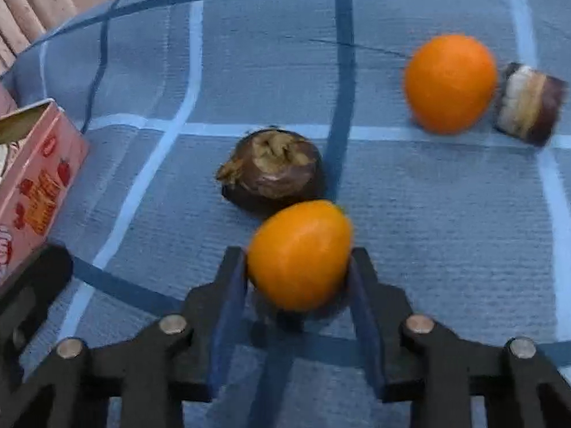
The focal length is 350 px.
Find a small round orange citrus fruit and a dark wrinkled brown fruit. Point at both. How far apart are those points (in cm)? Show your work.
Small round orange citrus fruit: at (300, 255), depth ≈ 10.9 cm
Dark wrinkled brown fruit: at (272, 170), depth ≈ 14.2 cm
Difference in the image plane ≈ 2.9 cm
Depth difference = 14.2 - 10.9 = 3.3 cm
Distance = sqrt(difference in the image plane^2 + depth difference^2) = sqrt(2.9^2 + 3.3^2) = 4.4 cm
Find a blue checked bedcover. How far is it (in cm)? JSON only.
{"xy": [447, 213], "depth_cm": 13.7}
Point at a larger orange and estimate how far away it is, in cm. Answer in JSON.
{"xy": [447, 81], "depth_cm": 13.8}
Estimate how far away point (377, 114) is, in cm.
18.2
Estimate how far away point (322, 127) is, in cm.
18.6
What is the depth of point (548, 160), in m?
0.138
